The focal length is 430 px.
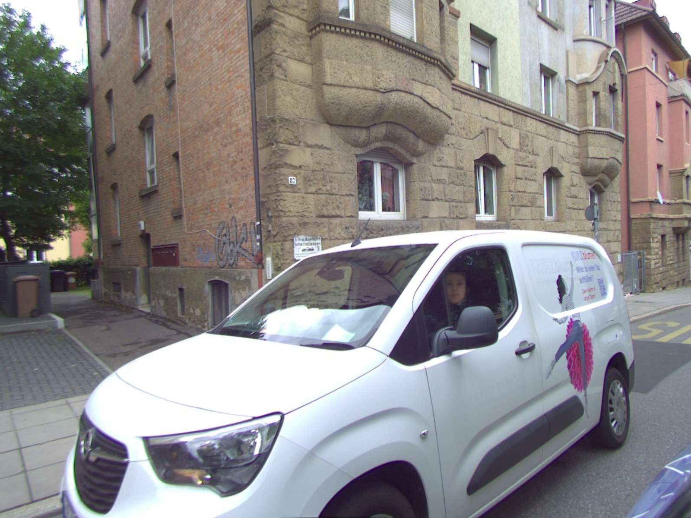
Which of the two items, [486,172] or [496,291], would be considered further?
[486,172]

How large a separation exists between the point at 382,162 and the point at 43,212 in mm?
15500

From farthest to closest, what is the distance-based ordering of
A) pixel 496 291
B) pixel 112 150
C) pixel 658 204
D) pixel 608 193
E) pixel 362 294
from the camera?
pixel 658 204, pixel 608 193, pixel 112 150, pixel 362 294, pixel 496 291

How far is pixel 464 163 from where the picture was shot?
10.5 meters

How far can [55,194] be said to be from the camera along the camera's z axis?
16771mm

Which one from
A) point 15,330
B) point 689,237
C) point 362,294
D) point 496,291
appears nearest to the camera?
point 496,291

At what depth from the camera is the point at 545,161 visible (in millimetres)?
13630

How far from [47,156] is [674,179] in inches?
1241

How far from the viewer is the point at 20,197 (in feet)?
54.2

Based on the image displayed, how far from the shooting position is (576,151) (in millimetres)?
15310

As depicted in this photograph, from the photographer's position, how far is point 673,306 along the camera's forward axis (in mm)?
14423

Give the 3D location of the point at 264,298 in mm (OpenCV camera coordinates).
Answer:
(-622, 296, 3296)

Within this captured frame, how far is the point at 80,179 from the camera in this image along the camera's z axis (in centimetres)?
1615

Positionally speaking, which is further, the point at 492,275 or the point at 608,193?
the point at 608,193

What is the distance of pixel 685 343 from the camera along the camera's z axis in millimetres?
8139

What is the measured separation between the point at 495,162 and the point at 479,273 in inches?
393

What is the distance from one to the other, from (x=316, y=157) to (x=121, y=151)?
9314 millimetres

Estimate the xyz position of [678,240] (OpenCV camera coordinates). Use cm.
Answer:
(1927, -106, 2534)

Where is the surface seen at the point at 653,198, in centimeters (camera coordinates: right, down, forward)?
(1564, -298, 2216)

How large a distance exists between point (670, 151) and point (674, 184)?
1.89m

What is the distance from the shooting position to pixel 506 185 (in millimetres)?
12025

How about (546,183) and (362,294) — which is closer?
(362,294)

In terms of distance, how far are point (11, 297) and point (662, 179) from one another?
2979 centimetres
